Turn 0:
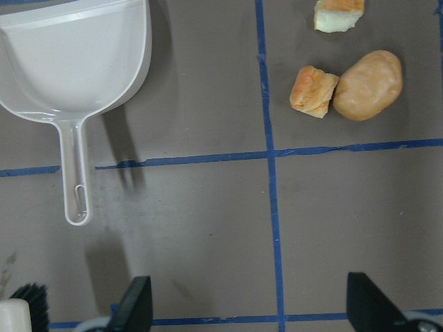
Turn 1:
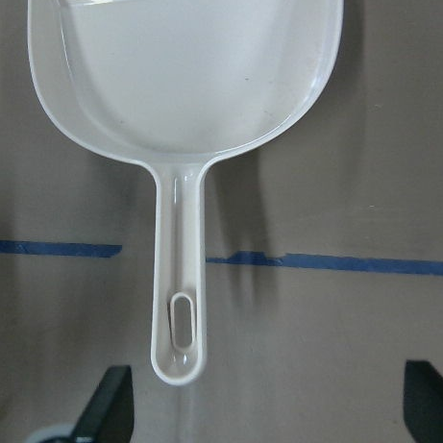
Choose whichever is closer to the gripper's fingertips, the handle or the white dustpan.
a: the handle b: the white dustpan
a
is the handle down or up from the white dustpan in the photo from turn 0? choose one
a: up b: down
b
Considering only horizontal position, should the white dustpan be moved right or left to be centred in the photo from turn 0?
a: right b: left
a
